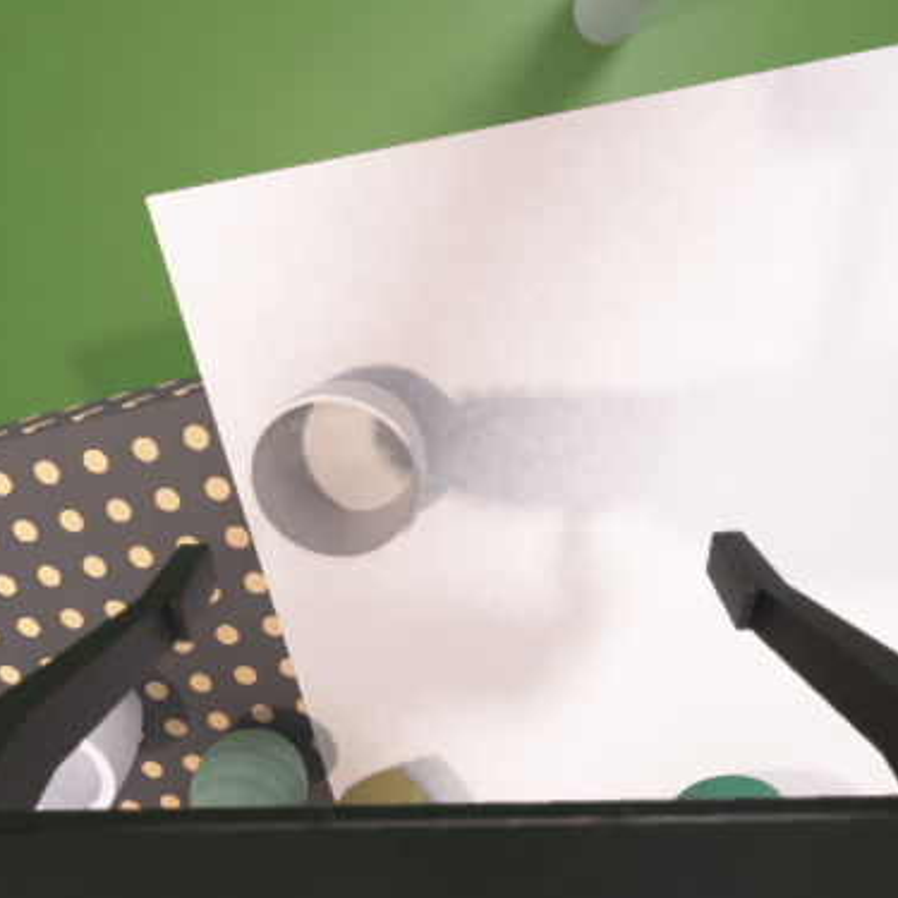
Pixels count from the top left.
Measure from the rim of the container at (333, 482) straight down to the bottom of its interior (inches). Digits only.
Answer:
1.1
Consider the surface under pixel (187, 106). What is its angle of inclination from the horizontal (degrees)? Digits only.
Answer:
0
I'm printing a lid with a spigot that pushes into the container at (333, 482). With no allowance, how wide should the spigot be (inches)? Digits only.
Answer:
1.9
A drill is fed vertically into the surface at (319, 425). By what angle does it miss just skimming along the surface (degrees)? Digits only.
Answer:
90
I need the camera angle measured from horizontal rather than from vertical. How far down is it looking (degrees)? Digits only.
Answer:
70
